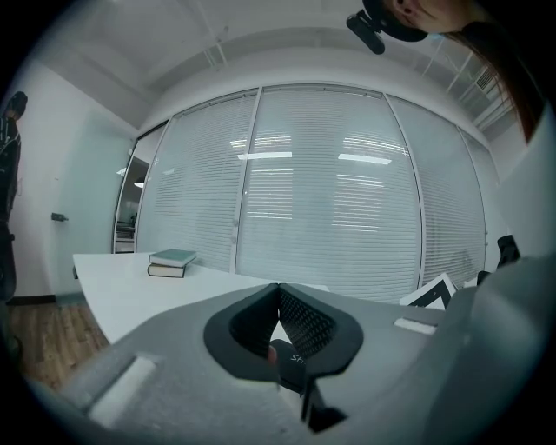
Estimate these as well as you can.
Operator: What's the camera depth reading for the spot at (162, 162), in centimeters?
Robot: Approximately 96.5 centimeters
Operator: What's the camera depth reading for the spot at (257, 118), in centimeters?
Robot: Approximately 84.0 centimeters
Operator: In this picture, how far from the camera is the spot at (400, 204), in centimeters?
Robot: Approximately 61.1 centimeters
Operator: What's the z-distance of the spot at (314, 195) from the camera, in centimeters?
Robot: Approximately 69.7 centimeters
Operator: How far are the spot at (242, 118) and the spot at (400, 204) from each other, in centimeters?
Robot: Approximately 126.6 centimeters
Operator: Please identify which of the spot at (242, 118) and the spot at (332, 239) is nearest the camera.
Robot: The spot at (332, 239)
Operator: 40 centimeters — is the spot at (177, 192) closer than that to the camera? Return a boolean.
Robot: False
